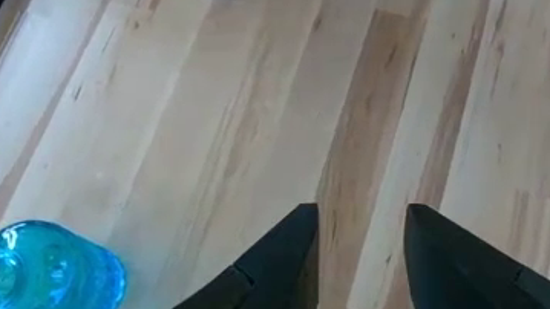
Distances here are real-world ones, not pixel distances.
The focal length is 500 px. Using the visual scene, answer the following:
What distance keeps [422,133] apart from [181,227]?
18.9 centimetres

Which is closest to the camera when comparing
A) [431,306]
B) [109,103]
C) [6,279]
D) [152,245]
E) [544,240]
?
[431,306]

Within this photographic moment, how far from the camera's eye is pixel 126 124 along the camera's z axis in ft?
1.317

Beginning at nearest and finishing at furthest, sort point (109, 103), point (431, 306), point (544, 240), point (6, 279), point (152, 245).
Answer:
point (431, 306) < point (6, 279) < point (544, 240) < point (152, 245) < point (109, 103)

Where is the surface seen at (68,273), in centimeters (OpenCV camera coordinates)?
(-11.7, 6.7, 29.6)

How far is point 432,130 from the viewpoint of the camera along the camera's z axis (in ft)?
1.172

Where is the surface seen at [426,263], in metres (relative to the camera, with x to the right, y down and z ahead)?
(0.027, 0.019, 0.086)

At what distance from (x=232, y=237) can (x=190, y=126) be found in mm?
94

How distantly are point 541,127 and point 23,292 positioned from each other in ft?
1.142

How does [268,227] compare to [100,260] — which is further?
[268,227]

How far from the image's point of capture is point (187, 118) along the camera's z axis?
39.4cm

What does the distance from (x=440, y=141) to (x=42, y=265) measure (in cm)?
26.8

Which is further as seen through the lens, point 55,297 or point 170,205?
point 170,205

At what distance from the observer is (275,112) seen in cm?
38.3

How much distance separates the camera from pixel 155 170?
0.386m

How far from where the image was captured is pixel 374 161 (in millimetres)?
359

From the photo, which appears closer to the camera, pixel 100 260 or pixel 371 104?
pixel 100 260

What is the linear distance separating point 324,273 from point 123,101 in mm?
208

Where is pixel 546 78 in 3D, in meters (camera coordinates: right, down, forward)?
(0.204, -0.057, 0.353)

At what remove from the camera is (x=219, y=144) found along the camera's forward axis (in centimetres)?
38.3

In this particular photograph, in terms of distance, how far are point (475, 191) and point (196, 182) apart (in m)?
0.203

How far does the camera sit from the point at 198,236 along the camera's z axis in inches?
14.40

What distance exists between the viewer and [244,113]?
387 mm
